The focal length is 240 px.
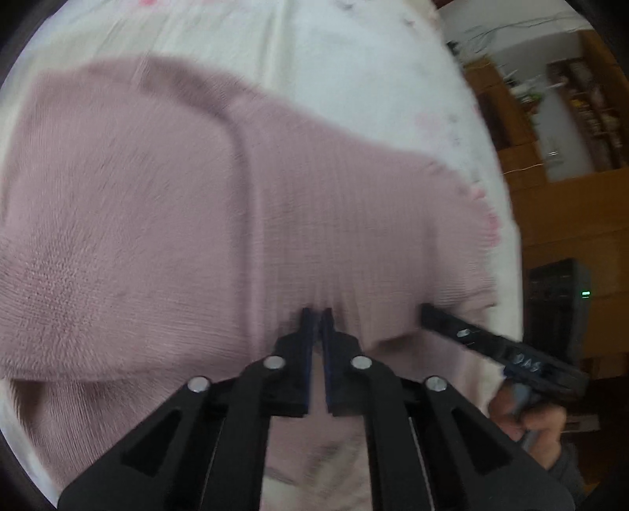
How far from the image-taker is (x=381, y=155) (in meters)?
0.181

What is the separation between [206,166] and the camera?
0.101 m

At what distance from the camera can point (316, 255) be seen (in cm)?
12.8

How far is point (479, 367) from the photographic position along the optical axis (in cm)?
24.4

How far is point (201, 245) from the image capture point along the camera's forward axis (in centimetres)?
9.6

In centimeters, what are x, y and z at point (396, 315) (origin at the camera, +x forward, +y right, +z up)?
(16.0, 5.6, -3.9)

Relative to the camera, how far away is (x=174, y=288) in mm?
86

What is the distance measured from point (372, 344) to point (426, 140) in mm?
240

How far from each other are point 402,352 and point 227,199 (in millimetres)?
156

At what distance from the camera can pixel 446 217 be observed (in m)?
0.221

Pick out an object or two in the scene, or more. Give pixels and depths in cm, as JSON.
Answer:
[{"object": "sweater", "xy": [157, 204], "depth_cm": 8.6}, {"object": "bed", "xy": [354, 79], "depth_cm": 18.9}]

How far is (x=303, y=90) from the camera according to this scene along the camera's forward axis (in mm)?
148

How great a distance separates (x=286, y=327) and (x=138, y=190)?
0.309 ft

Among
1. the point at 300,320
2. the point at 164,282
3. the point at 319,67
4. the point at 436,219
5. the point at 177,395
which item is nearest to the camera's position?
the point at 177,395

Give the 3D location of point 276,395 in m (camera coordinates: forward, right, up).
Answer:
(0.065, -0.012, -0.042)

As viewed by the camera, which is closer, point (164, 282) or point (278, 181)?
point (164, 282)

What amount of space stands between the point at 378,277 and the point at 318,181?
7.1cm

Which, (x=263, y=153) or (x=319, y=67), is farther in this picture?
(x=319, y=67)
